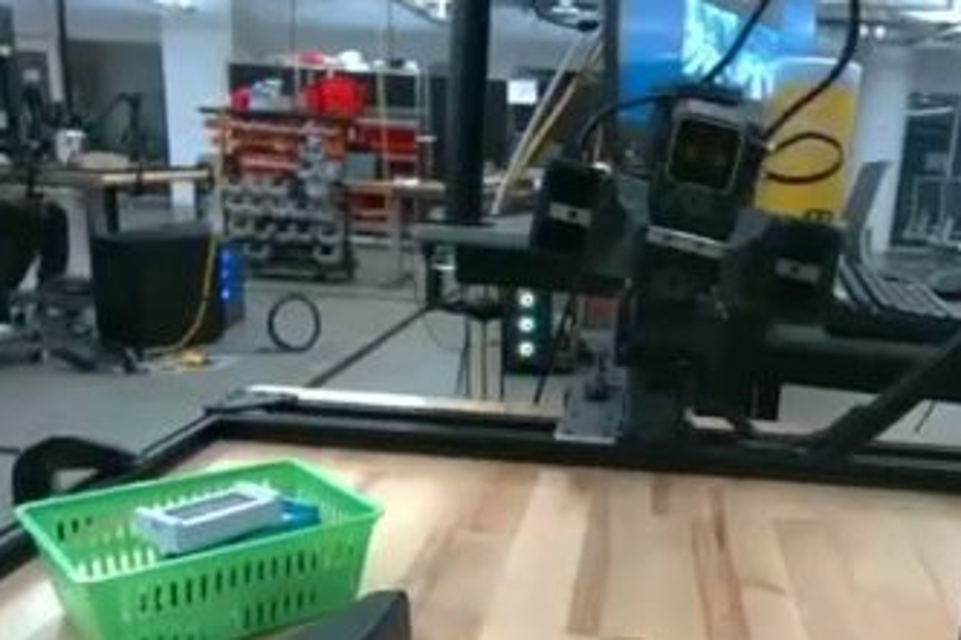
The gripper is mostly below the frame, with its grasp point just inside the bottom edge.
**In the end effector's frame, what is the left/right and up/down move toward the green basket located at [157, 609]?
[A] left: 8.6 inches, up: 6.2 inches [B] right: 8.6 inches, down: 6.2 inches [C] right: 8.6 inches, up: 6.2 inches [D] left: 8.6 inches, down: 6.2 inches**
D

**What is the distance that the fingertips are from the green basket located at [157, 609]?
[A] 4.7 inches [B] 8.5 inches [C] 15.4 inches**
C

